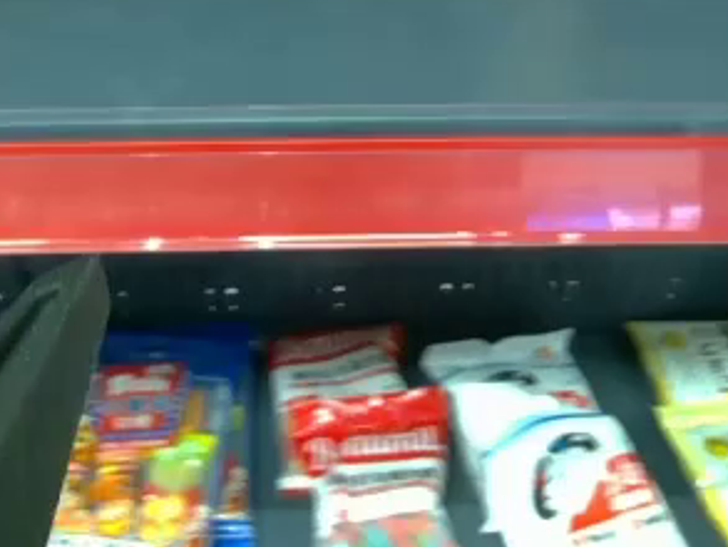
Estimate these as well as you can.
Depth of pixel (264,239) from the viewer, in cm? 27.4
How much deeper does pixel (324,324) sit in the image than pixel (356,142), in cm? 39.9
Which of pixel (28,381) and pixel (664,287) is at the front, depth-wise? pixel (28,381)
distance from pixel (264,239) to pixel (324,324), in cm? 39.5
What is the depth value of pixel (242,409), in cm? 60.4
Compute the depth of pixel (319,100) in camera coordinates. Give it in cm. 27.5
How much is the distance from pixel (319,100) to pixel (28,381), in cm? 19.2
